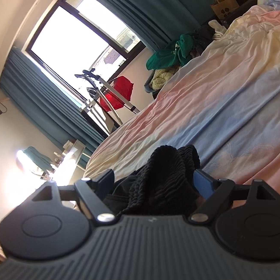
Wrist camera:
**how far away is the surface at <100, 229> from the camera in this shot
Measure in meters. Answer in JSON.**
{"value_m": 0.05}

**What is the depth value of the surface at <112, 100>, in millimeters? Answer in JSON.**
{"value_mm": 1611}

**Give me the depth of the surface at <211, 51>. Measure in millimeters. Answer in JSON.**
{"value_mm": 563}

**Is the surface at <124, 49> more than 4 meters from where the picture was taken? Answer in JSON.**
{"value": false}

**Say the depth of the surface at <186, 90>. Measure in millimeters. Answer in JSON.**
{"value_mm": 585}

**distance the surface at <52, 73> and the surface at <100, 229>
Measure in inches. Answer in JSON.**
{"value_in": 98}

